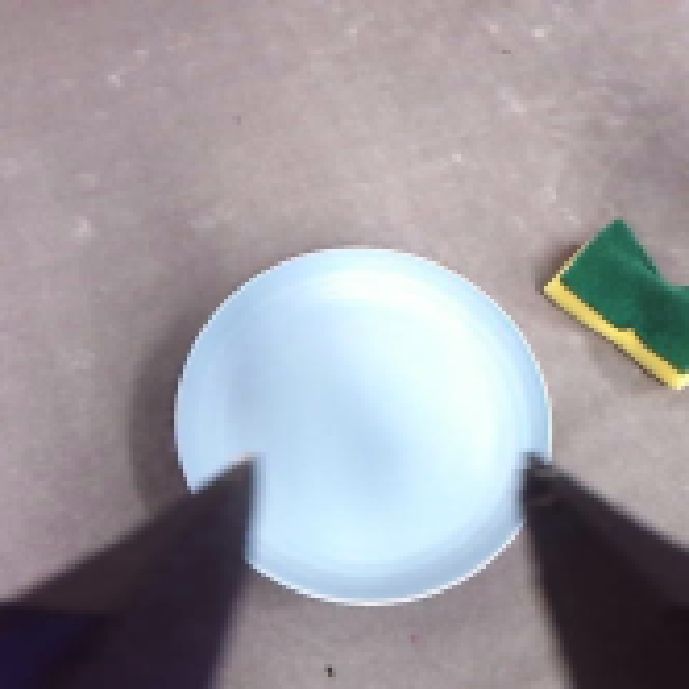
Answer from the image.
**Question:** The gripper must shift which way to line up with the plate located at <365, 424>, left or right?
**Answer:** Left.

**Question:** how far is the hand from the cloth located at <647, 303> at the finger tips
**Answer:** 309 mm.

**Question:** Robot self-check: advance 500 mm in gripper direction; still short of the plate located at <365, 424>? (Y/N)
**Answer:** N.

